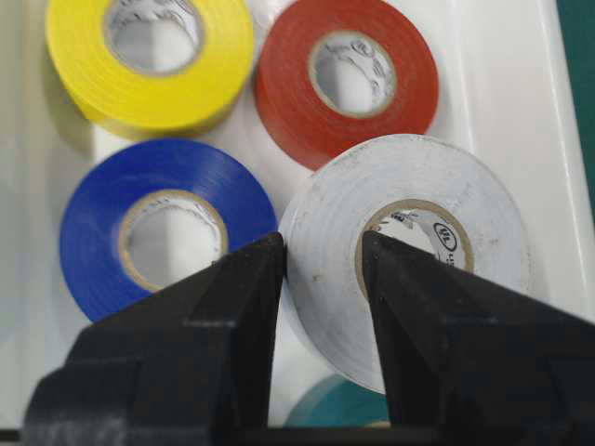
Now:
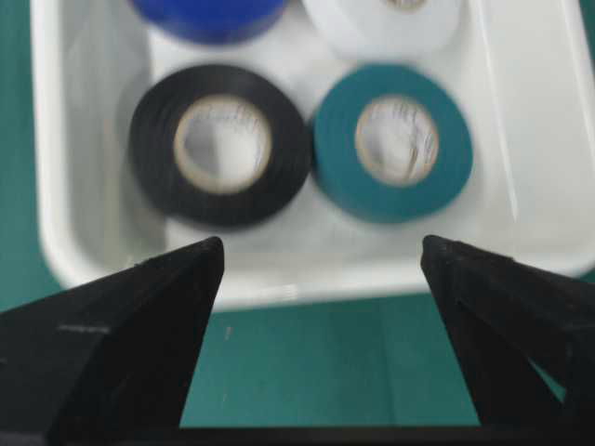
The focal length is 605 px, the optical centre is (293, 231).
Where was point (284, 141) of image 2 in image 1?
out of view
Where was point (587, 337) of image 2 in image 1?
on the gripper
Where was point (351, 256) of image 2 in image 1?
out of view
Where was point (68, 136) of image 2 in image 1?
out of view
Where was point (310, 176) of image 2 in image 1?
out of view
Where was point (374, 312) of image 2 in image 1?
out of view
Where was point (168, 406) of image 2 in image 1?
on the gripper
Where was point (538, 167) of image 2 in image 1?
out of view
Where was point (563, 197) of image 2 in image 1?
out of view
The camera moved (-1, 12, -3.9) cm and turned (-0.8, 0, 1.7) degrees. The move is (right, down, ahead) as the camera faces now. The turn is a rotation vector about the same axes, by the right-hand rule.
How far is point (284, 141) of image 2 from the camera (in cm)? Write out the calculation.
Match in image 1: out of view, so can't triangulate
Depth: about 24.0 cm
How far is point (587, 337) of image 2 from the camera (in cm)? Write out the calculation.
Match in image 1: it moves with the camera, so can't triangulate
Depth: about 8.3 cm
